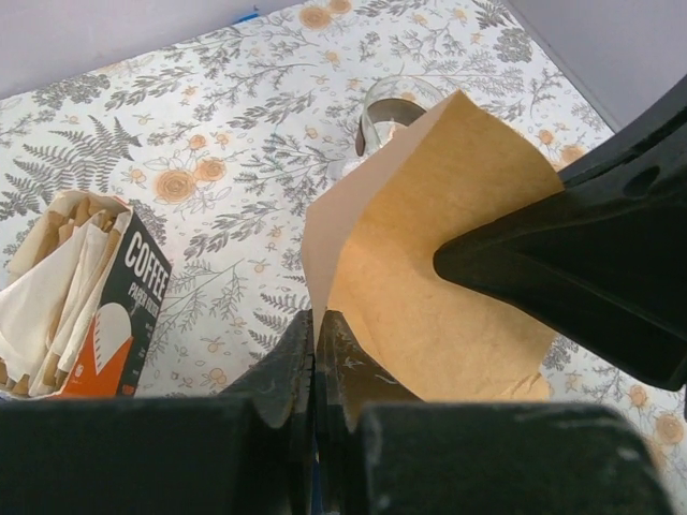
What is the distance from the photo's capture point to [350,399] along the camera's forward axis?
2.98 inches

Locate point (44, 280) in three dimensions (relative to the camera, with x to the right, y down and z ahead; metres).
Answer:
(-0.188, 0.014, 0.282)

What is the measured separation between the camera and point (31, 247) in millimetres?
303

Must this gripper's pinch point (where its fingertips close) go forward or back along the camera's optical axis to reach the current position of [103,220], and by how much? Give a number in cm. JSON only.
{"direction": "forward", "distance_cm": 18.1}

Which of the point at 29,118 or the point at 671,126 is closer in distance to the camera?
the point at 671,126

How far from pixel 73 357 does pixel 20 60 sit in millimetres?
368

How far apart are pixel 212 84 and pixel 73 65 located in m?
0.154

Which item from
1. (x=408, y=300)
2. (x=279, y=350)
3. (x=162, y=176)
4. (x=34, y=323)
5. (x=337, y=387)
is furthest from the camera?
(x=162, y=176)

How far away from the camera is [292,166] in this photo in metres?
0.505

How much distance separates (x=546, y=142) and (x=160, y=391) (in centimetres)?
50.9

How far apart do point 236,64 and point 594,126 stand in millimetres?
446

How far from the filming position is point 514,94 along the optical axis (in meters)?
0.584

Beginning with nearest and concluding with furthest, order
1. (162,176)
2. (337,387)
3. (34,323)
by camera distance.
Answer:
1. (337,387)
2. (34,323)
3. (162,176)

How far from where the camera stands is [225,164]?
49.6 centimetres

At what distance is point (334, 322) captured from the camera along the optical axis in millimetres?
124

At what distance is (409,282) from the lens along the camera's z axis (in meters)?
0.167

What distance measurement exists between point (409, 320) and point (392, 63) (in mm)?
489

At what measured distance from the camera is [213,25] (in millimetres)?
563

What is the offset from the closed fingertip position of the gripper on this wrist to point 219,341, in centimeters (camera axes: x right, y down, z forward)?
(-10.9, 5.8, 27.8)

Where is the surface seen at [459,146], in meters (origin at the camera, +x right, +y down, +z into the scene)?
(0.033, -0.032, 0.133)

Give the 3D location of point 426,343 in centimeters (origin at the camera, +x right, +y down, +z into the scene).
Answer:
(3.0, 3.1, 16.8)

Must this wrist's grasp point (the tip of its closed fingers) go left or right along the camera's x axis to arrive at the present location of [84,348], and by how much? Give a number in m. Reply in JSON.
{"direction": "left", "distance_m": 0.164}

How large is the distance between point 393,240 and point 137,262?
0.260m

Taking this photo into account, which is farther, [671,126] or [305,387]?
[671,126]

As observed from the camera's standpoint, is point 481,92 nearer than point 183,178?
No

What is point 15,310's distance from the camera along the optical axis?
0.851 ft

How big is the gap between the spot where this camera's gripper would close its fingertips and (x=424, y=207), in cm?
4.9
